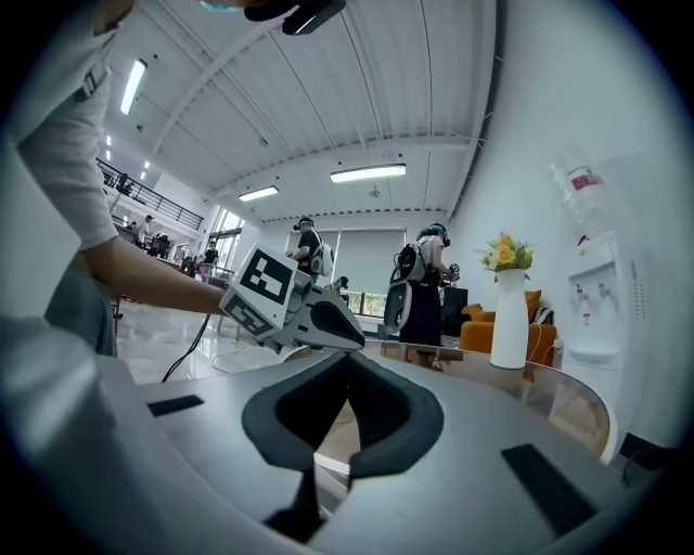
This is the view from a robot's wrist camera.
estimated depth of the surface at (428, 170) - 2.35 m
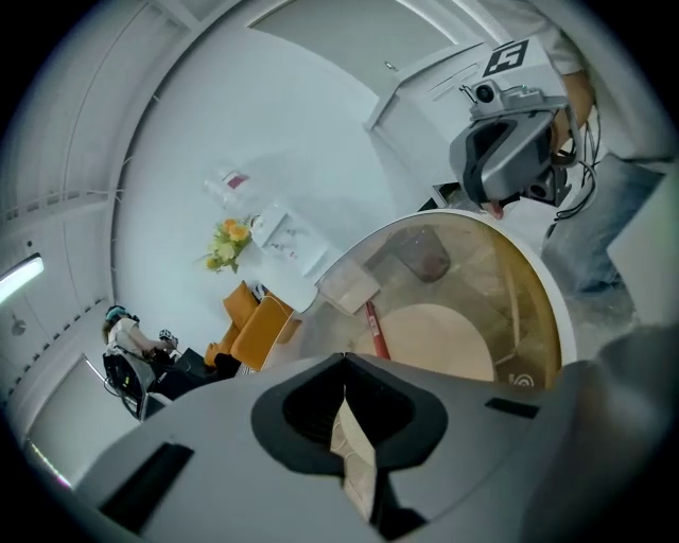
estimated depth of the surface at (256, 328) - 0.89 m
